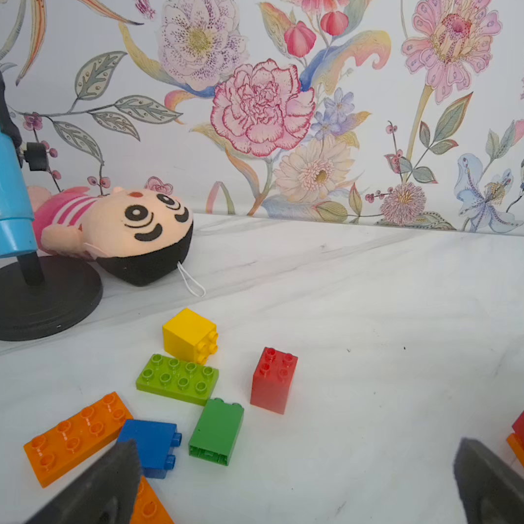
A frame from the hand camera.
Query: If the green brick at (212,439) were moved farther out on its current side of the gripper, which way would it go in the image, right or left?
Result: left
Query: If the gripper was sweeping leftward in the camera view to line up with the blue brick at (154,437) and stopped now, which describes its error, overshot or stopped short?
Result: stopped short
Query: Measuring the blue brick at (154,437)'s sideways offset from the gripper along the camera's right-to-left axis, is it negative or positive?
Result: positive
